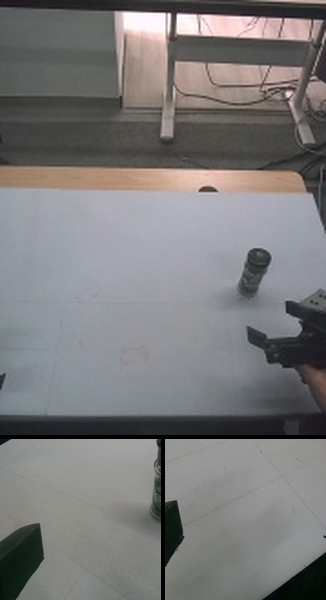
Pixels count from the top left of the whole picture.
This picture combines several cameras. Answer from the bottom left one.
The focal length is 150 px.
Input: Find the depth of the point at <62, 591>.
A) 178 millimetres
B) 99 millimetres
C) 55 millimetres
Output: A) 178 millimetres
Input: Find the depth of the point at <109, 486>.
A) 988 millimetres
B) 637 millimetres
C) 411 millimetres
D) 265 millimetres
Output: D) 265 millimetres
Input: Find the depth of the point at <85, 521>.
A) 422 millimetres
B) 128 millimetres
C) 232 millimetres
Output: C) 232 millimetres
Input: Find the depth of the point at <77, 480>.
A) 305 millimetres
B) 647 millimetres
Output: A) 305 millimetres
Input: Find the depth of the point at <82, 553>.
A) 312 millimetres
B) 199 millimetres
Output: B) 199 millimetres
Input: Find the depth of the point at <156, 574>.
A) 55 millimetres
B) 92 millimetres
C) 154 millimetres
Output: C) 154 millimetres
